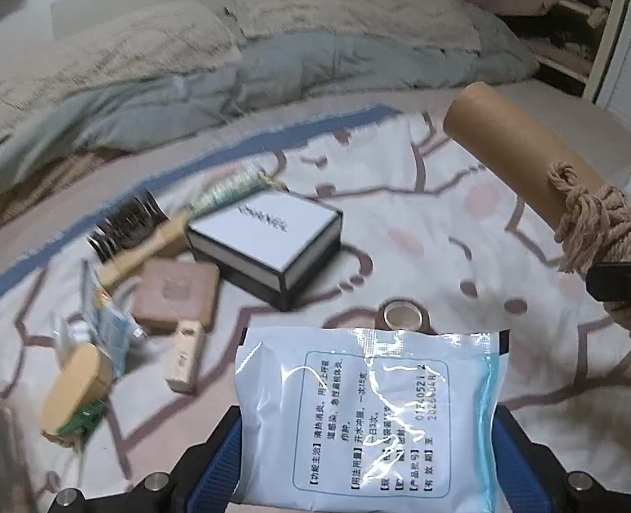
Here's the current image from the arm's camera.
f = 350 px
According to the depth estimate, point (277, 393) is 4.3 inches from the camera.
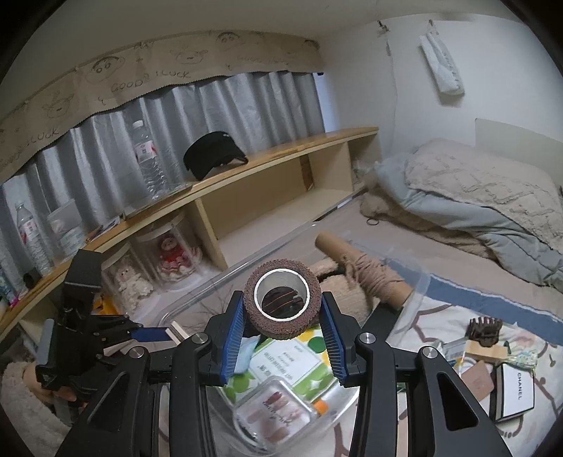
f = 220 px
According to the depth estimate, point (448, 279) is 18.2 inches from the camera.
